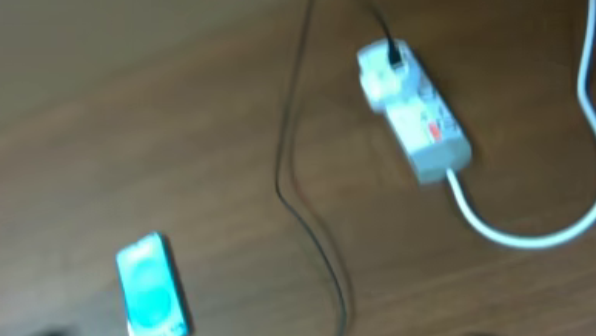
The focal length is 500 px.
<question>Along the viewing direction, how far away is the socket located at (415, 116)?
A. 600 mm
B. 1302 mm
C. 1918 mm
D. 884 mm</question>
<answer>A.</answer>
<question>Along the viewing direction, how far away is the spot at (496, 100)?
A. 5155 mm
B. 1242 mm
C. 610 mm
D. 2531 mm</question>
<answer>C.</answer>
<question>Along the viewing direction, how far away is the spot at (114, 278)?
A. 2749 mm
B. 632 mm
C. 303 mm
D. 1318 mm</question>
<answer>B.</answer>
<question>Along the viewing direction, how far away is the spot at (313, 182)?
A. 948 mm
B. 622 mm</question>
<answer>B.</answer>
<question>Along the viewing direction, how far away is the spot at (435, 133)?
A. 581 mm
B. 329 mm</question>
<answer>A.</answer>
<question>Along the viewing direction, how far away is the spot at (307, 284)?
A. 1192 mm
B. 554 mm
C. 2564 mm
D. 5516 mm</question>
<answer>B.</answer>
